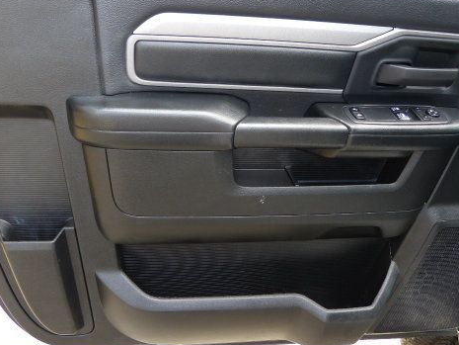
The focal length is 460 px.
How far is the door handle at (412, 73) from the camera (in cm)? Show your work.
Opposite edges: (376, 74), (456, 77)
Actual size: about 12.4 cm
Size in the image = sqrt((456 - 376)^2 + (77 - 74)^2) = 80 px
Distance = focal length * actual size / size in the image = 460 * 12.4 / 80 = 71.3 cm
